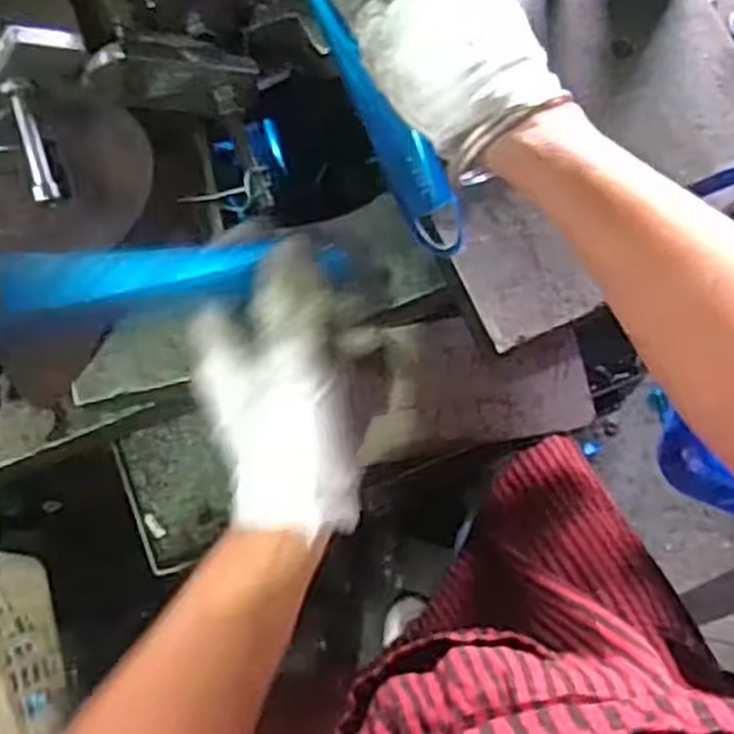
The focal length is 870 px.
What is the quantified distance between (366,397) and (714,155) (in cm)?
29.1

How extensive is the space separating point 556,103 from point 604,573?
423 millimetres

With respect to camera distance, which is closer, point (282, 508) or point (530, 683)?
point (282, 508)

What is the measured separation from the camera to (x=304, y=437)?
14.17 inches

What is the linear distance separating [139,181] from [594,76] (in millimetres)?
329

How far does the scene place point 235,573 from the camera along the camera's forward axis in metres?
0.363

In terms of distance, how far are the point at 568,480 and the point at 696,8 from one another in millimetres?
398

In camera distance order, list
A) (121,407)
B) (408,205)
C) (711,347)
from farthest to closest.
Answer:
(121,407) > (408,205) > (711,347)

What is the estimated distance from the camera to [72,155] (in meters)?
0.427

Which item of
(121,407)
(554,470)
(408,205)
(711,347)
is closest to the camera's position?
(711,347)

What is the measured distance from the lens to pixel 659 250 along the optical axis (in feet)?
1.080

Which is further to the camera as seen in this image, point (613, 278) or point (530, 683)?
point (530, 683)

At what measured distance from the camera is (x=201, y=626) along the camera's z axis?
1.173 ft

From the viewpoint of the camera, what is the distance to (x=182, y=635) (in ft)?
1.172

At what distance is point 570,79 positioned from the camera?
0.587 m

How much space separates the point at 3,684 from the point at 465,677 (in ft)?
0.791

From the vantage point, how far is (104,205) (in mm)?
426

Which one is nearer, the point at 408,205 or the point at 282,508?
the point at 282,508

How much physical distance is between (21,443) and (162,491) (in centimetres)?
11.6

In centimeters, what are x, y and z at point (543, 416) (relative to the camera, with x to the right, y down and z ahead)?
(12.7, 3.4, 63.3)

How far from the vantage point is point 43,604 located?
626 millimetres

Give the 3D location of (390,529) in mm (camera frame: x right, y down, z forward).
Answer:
(32, 219, 1229)

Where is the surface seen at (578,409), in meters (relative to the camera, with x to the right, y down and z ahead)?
(0.152, 0.029, 0.633)
